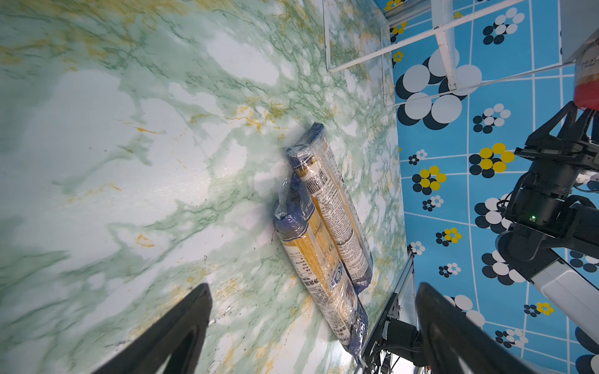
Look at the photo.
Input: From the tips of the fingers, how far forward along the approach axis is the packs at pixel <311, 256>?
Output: ~4.3 in
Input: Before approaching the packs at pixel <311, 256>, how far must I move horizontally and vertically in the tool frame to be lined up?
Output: right 0.1 in / down 3.7 in
